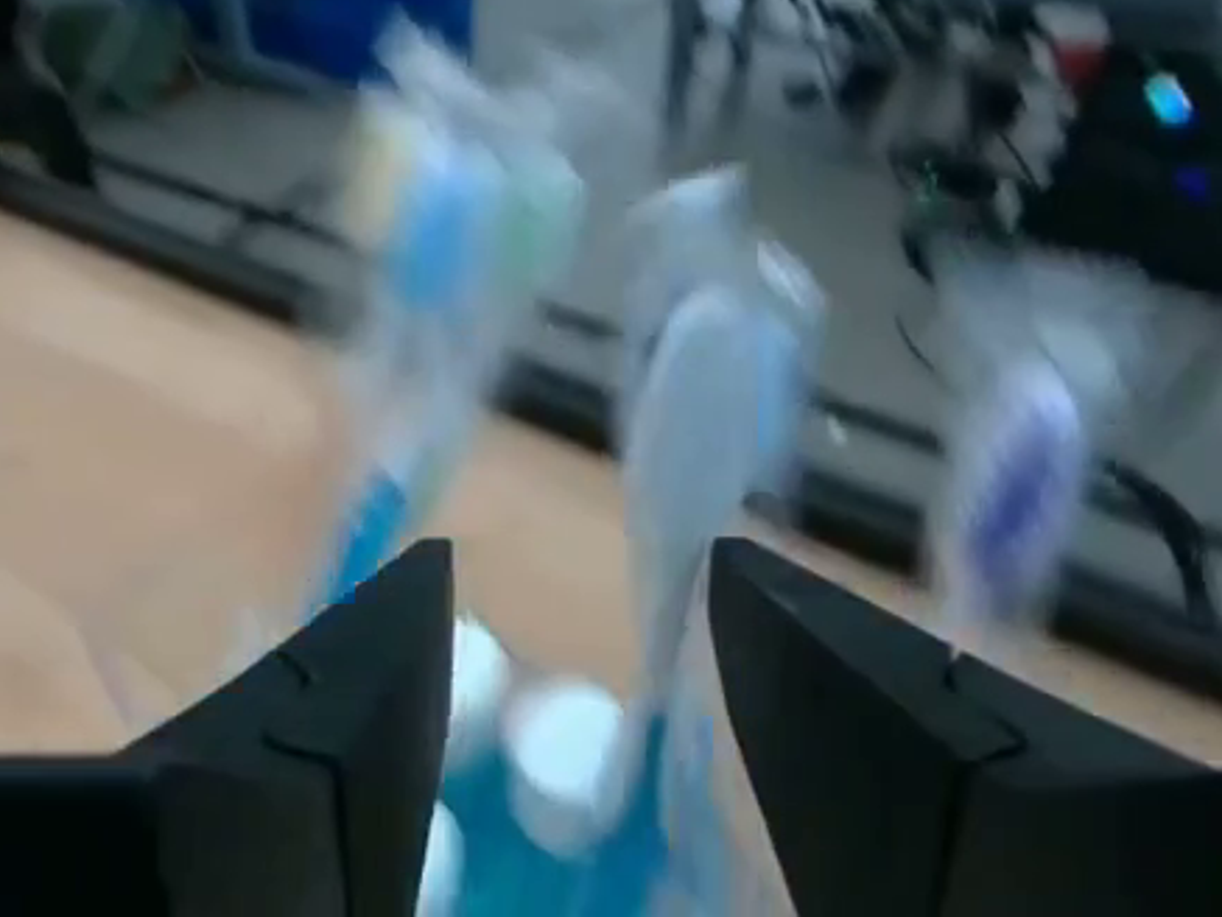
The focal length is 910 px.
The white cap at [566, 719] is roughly 1.9 cm across.
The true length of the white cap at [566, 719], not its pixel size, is 3.0 cm.
